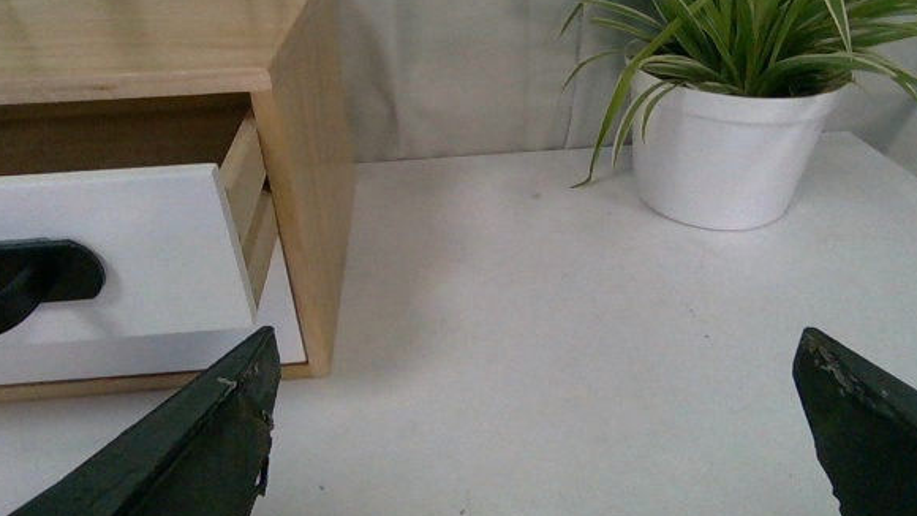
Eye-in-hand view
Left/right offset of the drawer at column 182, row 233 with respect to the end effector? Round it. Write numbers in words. twelve centimetres left
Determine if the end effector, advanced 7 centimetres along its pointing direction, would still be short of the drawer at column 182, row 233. yes
